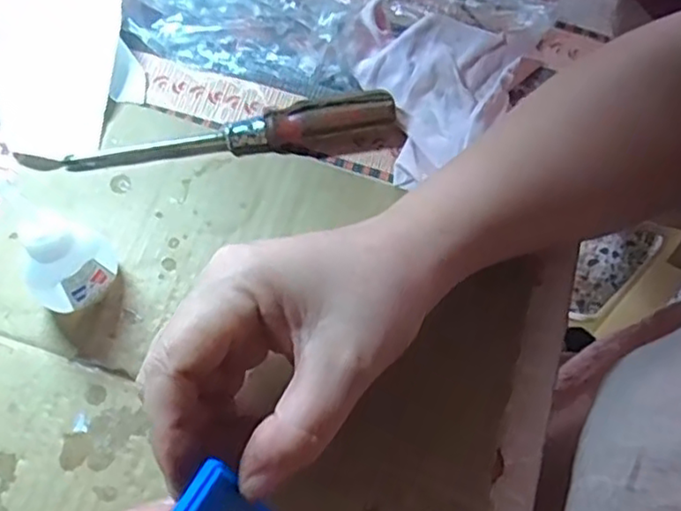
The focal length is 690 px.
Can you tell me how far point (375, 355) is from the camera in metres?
0.226

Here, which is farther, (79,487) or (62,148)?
(62,148)

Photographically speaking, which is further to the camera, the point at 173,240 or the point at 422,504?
the point at 173,240

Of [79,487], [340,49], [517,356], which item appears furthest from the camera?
[340,49]

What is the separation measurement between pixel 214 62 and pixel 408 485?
22.9cm

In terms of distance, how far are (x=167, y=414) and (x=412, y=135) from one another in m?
0.193

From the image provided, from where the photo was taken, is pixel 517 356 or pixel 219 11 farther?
pixel 219 11

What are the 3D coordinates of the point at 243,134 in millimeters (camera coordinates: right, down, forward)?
(-46, -58, 326)

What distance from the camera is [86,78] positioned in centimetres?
33.2

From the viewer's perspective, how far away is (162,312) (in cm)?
30.2

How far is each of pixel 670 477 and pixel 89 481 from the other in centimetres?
21.8

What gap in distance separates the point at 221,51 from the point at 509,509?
0.260m

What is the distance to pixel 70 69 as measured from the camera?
1.096 feet

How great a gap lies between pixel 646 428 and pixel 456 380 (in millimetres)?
76

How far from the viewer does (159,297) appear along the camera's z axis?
304mm

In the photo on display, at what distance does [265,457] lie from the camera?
21.5cm

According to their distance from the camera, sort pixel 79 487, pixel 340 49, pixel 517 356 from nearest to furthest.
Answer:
pixel 79 487 < pixel 517 356 < pixel 340 49

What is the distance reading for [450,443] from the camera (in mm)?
288

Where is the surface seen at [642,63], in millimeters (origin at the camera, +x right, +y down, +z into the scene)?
(134, -85, 304)

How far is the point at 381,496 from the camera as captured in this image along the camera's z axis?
0.279 metres

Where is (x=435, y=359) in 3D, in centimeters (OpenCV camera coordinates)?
(4.1, 4.5, 29.5)

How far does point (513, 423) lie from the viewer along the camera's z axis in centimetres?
29.7

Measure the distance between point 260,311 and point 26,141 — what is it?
0.179 metres
